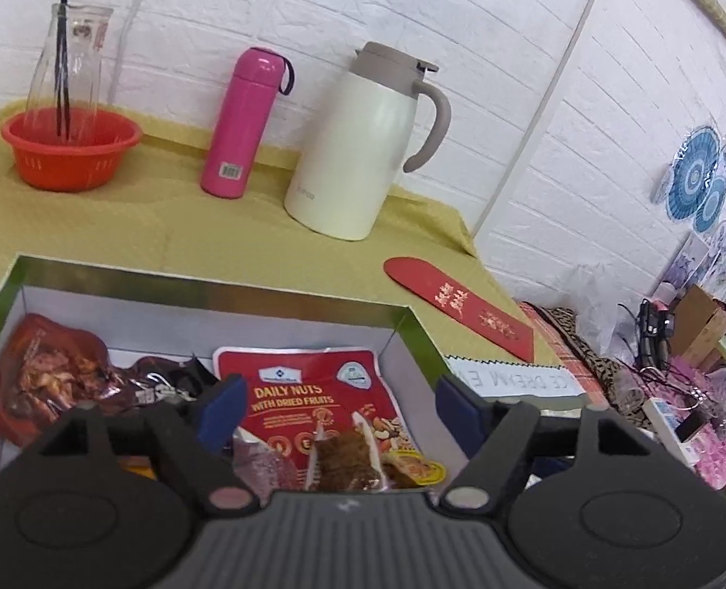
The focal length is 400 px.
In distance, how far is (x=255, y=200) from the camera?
1.736 feet

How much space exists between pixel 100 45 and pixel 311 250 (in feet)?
1.17

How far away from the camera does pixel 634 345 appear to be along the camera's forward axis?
0.84 meters

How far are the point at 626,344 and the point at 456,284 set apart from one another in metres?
0.61

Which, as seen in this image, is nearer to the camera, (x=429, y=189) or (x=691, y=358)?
(x=429, y=189)

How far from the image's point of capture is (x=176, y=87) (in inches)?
17.95

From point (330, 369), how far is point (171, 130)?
0.41m

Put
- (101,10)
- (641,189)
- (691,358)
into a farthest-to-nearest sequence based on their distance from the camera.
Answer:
(691,358)
(641,189)
(101,10)

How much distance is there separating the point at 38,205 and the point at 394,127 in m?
0.42

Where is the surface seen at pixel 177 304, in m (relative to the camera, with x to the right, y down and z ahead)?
(-0.114, 0.007, 0.232)

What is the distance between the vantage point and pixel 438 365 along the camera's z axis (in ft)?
0.89

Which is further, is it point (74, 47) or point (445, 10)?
point (445, 10)

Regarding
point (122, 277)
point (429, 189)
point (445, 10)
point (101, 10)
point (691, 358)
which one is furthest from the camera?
point (691, 358)

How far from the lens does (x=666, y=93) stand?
0.66 metres

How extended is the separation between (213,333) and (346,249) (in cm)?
28.5

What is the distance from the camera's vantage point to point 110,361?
0.21 m

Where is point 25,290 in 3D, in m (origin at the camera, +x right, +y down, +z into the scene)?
(-0.204, -0.001, 0.182)

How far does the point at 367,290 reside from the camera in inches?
17.77

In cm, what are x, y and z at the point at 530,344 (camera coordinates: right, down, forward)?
(22.1, 6.7, 50.0)

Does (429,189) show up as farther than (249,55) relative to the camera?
Yes

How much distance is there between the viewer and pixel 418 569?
4.5 centimetres

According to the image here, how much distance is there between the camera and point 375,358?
1.060 ft

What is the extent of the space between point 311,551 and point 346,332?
0.25 metres
